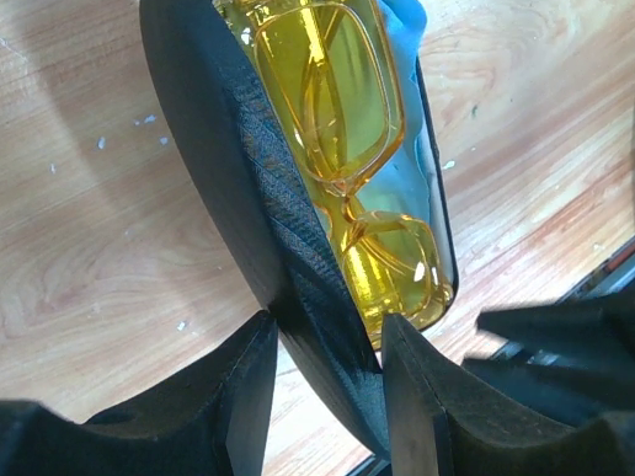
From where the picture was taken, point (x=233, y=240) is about 141 mm away.
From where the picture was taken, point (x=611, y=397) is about 143 mm away.
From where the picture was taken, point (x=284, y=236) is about 121 mm away.
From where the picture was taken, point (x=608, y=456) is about 33 mm away.
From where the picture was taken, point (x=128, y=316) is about 178 mm away.
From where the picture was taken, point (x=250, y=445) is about 98 mm away.
